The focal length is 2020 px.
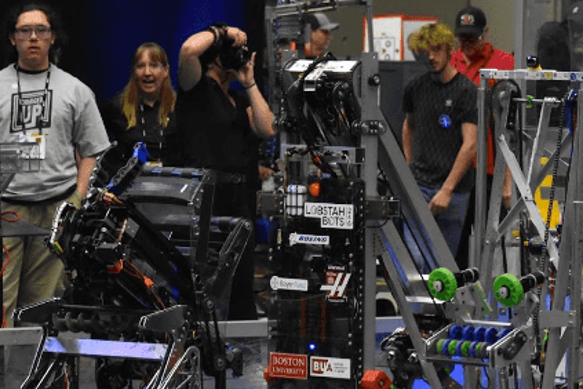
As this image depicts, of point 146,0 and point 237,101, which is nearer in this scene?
point 237,101

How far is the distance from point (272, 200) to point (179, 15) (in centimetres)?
591

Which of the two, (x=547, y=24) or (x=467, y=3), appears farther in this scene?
(x=467, y=3)

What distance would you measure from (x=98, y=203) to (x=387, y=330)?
178cm

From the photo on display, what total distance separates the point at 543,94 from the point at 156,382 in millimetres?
1957

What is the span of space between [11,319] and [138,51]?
179 centimetres

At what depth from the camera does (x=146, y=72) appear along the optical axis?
1106 cm

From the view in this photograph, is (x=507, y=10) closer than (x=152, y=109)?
No

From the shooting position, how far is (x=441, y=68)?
12.2m

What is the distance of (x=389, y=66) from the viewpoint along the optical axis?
14.9 metres

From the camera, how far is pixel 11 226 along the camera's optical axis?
32.1ft

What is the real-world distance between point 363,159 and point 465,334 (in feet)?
2.62

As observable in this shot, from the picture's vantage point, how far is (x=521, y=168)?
25.4 feet

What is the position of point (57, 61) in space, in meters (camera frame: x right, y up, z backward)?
(-1.38, 0.78, -11.93)

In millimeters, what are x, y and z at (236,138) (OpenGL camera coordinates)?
(-284, 288, -10432)

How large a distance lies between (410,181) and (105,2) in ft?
18.7

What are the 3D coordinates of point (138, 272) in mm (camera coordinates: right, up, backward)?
(-625, -318, -8266)

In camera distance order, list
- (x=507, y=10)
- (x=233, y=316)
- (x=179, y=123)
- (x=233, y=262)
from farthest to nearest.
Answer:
(x=507, y=10) > (x=233, y=316) > (x=179, y=123) > (x=233, y=262)

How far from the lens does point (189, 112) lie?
1038 cm

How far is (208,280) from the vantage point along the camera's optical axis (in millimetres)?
8569

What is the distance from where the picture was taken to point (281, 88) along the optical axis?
306 inches

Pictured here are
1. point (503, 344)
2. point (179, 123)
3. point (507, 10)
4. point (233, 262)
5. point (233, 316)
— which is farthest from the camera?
point (507, 10)

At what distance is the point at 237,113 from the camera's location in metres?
10.4
